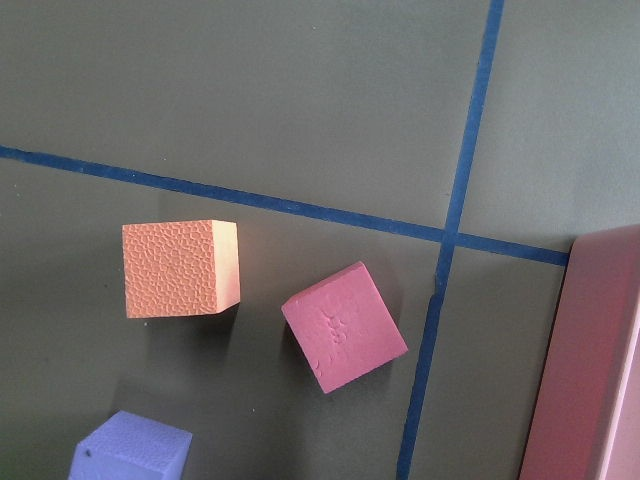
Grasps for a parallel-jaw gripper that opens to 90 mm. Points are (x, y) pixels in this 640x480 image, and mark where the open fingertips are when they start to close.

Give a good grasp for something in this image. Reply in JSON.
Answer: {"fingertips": [[183, 321], [192, 211]]}

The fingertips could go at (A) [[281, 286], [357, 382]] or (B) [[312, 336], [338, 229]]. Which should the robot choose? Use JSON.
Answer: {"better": "A", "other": "finger_hits_object"}

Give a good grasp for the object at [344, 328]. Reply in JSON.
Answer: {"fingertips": [[292, 347], [397, 293]]}

